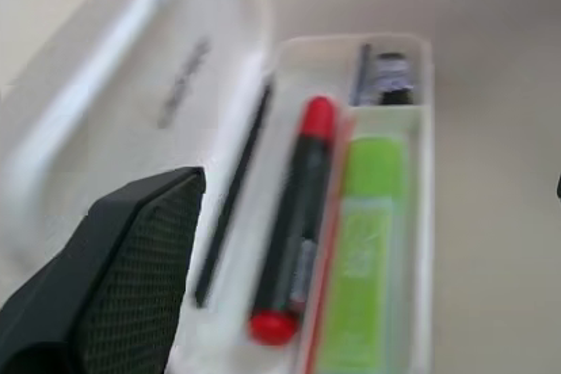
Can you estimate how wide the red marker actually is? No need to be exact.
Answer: 2 centimeters.
